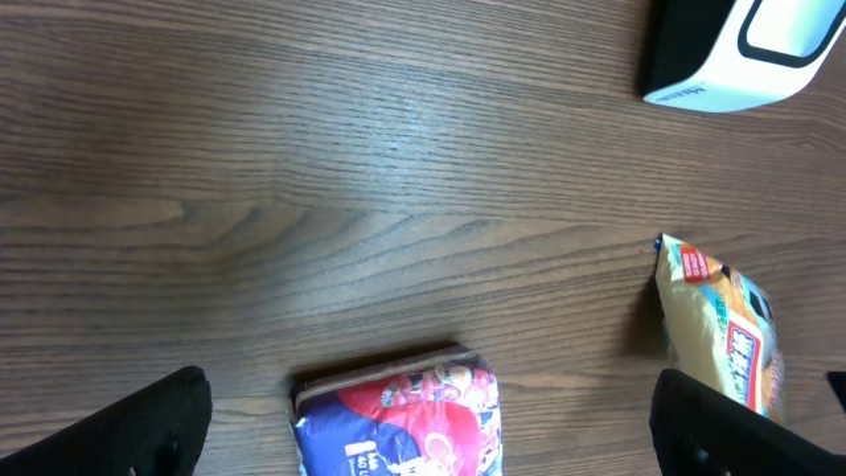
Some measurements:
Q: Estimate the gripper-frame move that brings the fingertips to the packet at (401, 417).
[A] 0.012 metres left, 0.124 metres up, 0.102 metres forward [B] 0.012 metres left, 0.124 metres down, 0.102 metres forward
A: B
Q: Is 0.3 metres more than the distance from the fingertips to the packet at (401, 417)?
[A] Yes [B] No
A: A
